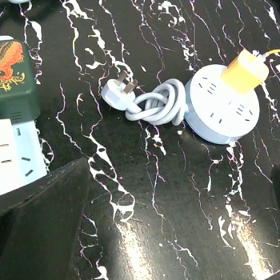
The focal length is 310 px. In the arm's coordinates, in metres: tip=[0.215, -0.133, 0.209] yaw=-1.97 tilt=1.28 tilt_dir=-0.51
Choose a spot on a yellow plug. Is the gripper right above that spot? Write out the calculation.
Yellow plug: at (246, 70)
Going straight down, the gripper lands at: (116, 215)
Gap right in the picture ≈ 0.125 m
Gap up in the picture ≈ 0.164 m
Picture right, in the arm's axes = (cos(yaw), sin(yaw)) = (cos(-1.97), sin(-1.97)) = (-0.389, -0.921)
Picture up, in the arm's axes = (-sin(yaw), cos(yaw)) = (0.921, -0.389)
Move = gap right · picture right + gap up · picture up = 0.125 · (-0.389, -0.921) + 0.164 · (0.921, -0.389) = (0.102, -0.179) m
Target = tip + move = (0.215, -0.133) + (0.102, -0.179) = (0.317, -0.312) m
Length of the move = √(0.102² + (-0.179)²) = 0.206 m
Lined up (within 0.02 m)? 0.206 ≥ 0.02, so no
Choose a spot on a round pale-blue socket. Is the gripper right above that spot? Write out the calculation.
Round pale-blue socket: at (219, 115)
Going straight down, the gripper lands at: (116, 215)
Gap right in the picture ≈ 0.108 m
Gap up in the picture ≈ 0.119 m
Picture right, in the arm's axes = (cos(yaw), sin(yaw)) = (cos(-1.97), sin(-1.97)) = (-0.389, -0.921)
Picture up, in the arm's axes = (-sin(yaw), cos(yaw)) = (0.921, -0.389)
Move = gap right · picture right + gap up · picture up = 0.108 · (-0.389, -0.921) + 0.119 · (0.921, -0.389) = (0.068, -0.146) m
Target = tip + move = (0.215, -0.133) + (0.068, -0.146) = (0.283, -0.279) m
Length of the move = √(0.068² + (-0.146)²) = 0.161 m
Lined up (within 0.02 m)? 0.161 ≥ 0.02, so no
